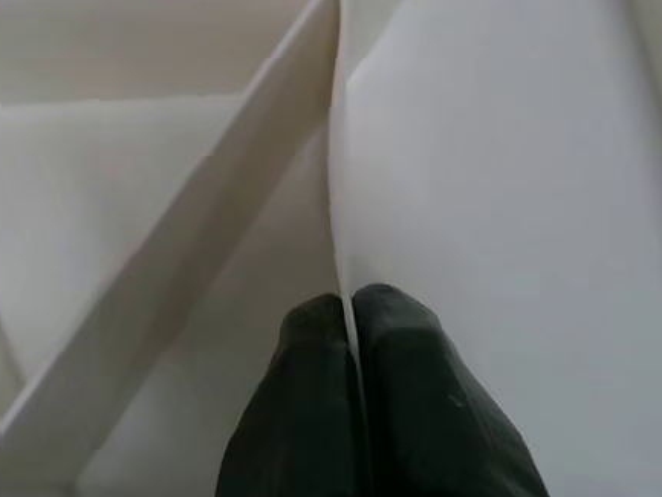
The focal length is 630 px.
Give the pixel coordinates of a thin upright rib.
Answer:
[341, 190]

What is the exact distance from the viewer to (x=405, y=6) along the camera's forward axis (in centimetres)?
12.4

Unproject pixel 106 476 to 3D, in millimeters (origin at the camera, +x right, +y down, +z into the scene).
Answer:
(-39, 40, 108)

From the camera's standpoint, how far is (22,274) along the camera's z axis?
11.8cm

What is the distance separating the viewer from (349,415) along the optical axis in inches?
2.59

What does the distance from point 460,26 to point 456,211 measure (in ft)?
0.127

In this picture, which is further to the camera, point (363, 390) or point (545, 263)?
point (545, 263)

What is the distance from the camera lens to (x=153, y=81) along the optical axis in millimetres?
121

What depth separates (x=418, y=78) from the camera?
12.0cm

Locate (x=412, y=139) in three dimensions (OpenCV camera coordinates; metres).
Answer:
(0.015, -0.020, 0.117)

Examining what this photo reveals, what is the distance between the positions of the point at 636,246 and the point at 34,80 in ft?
0.398

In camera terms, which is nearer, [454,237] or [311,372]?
[311,372]

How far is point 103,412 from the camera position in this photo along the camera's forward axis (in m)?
0.106

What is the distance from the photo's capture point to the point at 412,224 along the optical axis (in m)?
0.114

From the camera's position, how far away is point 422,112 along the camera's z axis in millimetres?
119

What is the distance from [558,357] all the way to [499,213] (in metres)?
0.027

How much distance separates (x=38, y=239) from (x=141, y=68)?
0.039 m

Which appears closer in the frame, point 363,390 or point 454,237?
point 363,390
